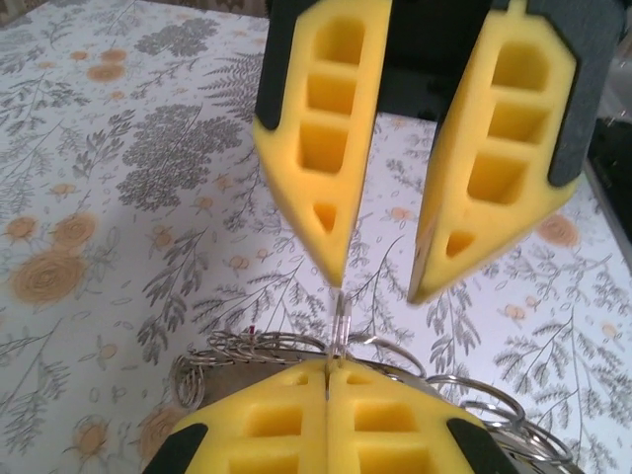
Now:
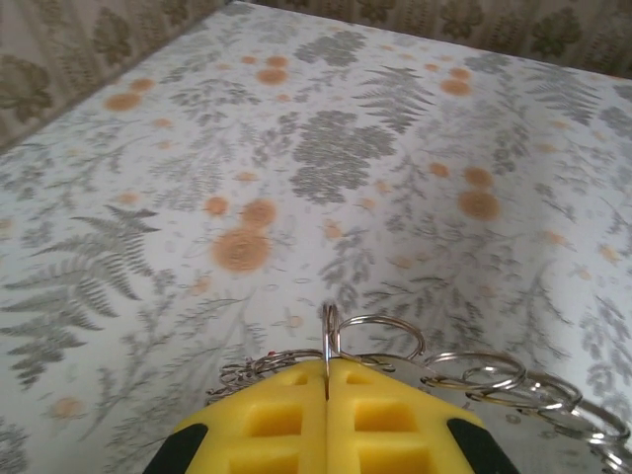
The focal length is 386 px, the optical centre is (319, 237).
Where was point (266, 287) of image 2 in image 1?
[75, 316]
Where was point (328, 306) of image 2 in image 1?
[149, 327]
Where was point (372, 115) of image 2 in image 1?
[219, 105]
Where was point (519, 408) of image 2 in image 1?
hidden
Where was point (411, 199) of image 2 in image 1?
[254, 192]
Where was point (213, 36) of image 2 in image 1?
[37, 30]
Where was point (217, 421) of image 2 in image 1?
on the gripper
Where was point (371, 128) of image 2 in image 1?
[217, 120]
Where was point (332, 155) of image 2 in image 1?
[169, 153]
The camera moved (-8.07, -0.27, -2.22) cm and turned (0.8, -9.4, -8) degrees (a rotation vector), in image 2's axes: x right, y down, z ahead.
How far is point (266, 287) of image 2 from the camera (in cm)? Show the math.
Match in image 1: (75, 316)
Lens distortion: small
Corrected for the turn = (75, 316) rotated by (-0.8, 9.4, 8) degrees = (147, 287)
Disparity in x = 147 - 266 = -119 px
Pixels from centre = 147 - 319 = -172 px
Depth = (focal length * move right - pixels from centre * move ahead) / disparity = (386 * (-8.07) - (-172) * (-2.22)) / (-119) = (-3115.02 - 381.84) / (-119) = -3496.86 / (-119) = 29.4 cm
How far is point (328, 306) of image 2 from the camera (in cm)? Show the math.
Match in image 1: (149, 327)
Lens distortion: small
Corrected for the turn = (149, 327) rotated by (-0.8, 9.4, 8) degrees = (209, 308)
Disparity in x = 209 - 328 = -119 px
Pixels from centre = 209 - 319 = -110 px
Depth = (focal length * move right - pixels from centre * move ahead) / disparity = (386 * (-8.07) - (-110) * (-2.22)) / (-119) = (-3115.02 - 244.2) / (-119) = -3359.22 / (-119) = 28.2 cm
